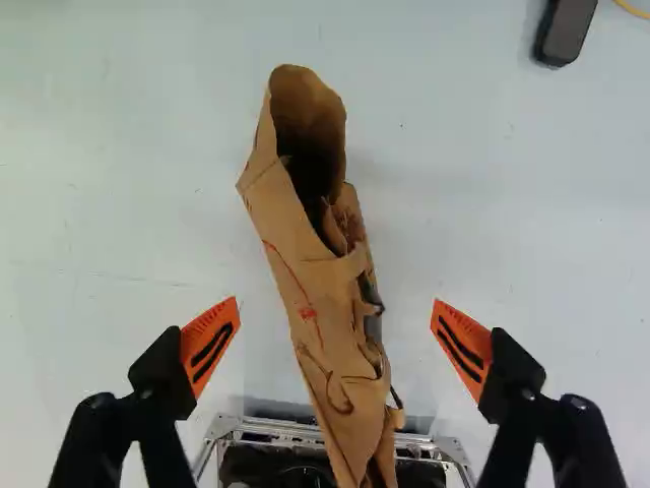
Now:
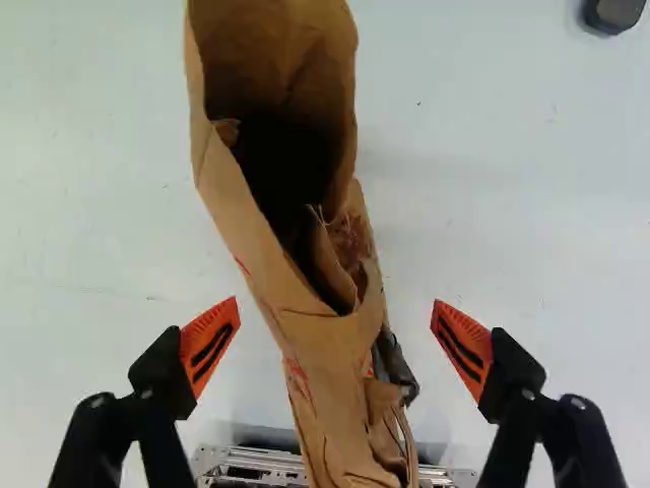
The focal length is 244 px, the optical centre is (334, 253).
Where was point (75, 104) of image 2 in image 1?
[122, 123]
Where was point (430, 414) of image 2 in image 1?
[417, 389]
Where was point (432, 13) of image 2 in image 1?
[410, 55]
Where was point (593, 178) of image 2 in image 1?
[547, 183]
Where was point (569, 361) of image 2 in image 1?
[537, 341]
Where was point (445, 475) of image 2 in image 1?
[431, 441]
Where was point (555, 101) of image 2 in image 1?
[511, 121]
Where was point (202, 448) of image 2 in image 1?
[220, 416]
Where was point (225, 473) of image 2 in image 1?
[240, 437]
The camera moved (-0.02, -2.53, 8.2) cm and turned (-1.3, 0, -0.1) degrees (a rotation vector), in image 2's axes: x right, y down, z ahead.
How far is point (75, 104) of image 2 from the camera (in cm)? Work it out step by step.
Same point in image 1: (122, 123)
Lens distortion: too large to triangulate
Depth by eye ≈ 35.0 cm
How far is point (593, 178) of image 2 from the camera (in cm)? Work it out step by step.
Same point in image 1: (547, 183)
Lens distortion: too large to triangulate
Depth by eye ≈ 36.6 cm
